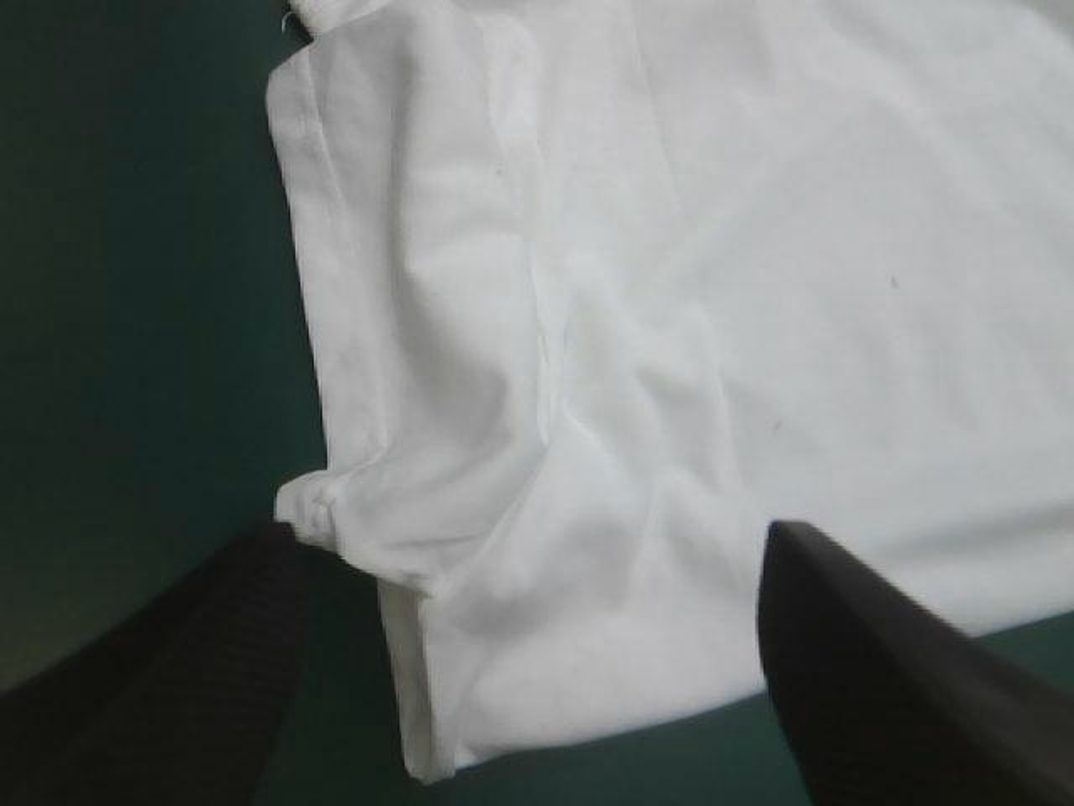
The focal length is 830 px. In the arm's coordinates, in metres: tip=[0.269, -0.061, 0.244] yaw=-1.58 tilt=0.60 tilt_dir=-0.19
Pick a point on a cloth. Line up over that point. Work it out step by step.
Cloth: pixel (673, 276)
Where the gripper would land: (486, 569)
Error right in the image ≈ 0.072 m
Error up in the image ≈ 0.101 m
Image right, in the arm's axes = (cos(yaw), sin(yaw)) = (cos(-1.58), sin(-1.58)) = (-0.009, -1.000)
Image up, in the arm's axes = (-sin(yaw), cos(yaw)) = (1.000, -0.009)
Move = error right × image right + error up × image up = 0.072 × (-0.009, -1.000) + 0.101 × (1.000, -0.009) = (0.100, -0.073) m
New position = tip + move = (0.269, -0.061) + (0.100, -0.073) = (0.369, -0.134) m
Length of the move = √(0.100² + (-0.073)²) = 0.124 m
Lined up before the move (within 0.02 m)? 0.124 ≥ 0.02, so no
